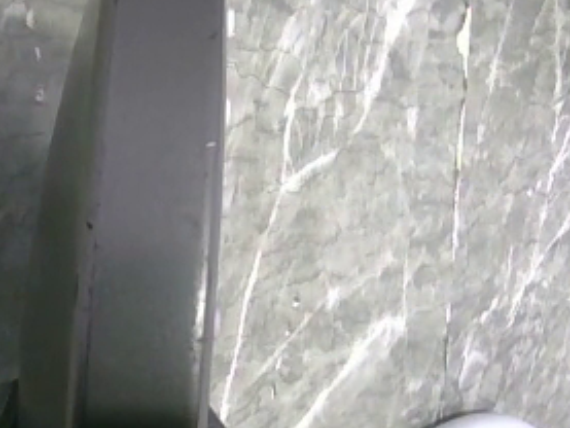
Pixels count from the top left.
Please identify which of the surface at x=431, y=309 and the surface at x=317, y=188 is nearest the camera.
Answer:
surface at x=317, y=188
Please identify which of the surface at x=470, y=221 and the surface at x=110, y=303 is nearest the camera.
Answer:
surface at x=110, y=303
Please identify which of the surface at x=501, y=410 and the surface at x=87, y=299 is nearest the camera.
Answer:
surface at x=87, y=299
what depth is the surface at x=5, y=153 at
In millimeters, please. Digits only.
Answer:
172
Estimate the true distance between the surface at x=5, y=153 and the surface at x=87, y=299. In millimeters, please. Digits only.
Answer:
111
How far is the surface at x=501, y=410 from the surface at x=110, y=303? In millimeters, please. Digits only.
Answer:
341
